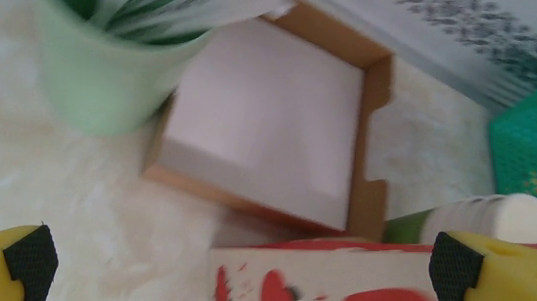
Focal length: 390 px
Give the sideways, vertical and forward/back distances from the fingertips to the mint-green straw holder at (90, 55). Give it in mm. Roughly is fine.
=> Left: 79 millimetres; up: 9 millimetres; forward: 121 millimetres.
